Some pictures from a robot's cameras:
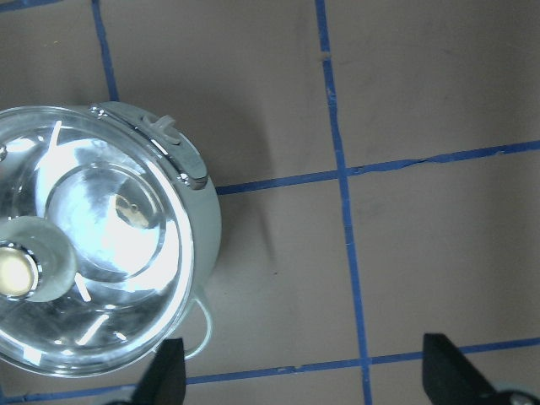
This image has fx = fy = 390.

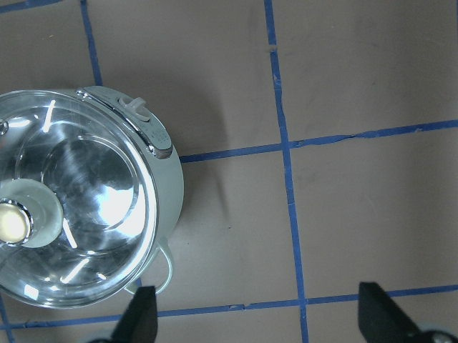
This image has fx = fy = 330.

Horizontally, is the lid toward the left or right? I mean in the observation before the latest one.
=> left
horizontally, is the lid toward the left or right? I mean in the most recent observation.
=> left
